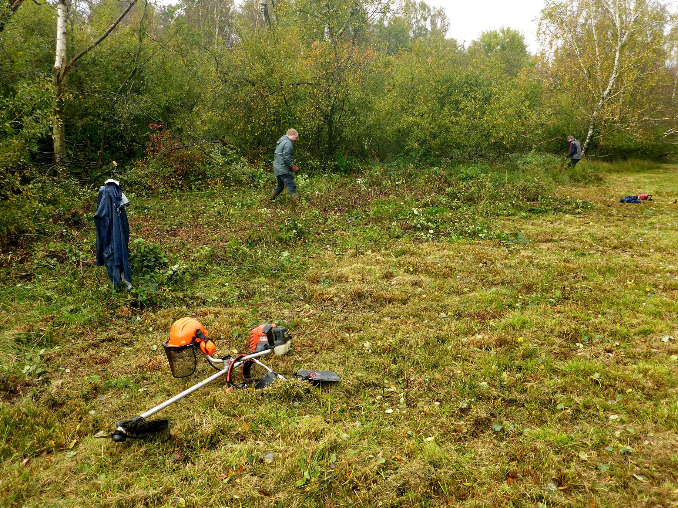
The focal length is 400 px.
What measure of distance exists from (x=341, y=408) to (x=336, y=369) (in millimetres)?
537

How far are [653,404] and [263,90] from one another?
1272cm

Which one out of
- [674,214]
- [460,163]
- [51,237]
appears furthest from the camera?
[460,163]

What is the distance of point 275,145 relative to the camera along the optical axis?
14061mm

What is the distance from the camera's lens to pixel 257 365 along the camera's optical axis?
401 centimetres

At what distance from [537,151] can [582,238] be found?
10801 millimetres

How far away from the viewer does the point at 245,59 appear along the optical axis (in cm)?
1281

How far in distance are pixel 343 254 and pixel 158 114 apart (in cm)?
910

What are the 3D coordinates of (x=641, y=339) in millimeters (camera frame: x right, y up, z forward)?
(2983, -850, 4043)

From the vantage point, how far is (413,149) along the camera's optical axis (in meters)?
15.3

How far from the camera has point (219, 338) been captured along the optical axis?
441cm

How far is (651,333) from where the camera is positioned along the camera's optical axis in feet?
13.6

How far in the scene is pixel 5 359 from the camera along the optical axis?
3669 mm

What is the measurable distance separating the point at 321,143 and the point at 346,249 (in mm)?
8348

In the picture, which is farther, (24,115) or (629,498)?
(24,115)

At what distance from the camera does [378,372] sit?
3.78 meters

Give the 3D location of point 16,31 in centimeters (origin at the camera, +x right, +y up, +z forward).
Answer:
(-774, 533, 955)

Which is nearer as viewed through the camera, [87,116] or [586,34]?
[87,116]

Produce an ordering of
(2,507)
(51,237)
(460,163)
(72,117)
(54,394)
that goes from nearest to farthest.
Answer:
(2,507) < (54,394) < (51,237) < (72,117) < (460,163)

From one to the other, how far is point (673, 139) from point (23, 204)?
24041 millimetres

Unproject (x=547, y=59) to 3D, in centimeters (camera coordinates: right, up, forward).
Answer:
(881, 824, 1749)

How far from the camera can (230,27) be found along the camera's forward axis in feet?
84.9

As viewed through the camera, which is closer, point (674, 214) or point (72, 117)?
point (674, 214)
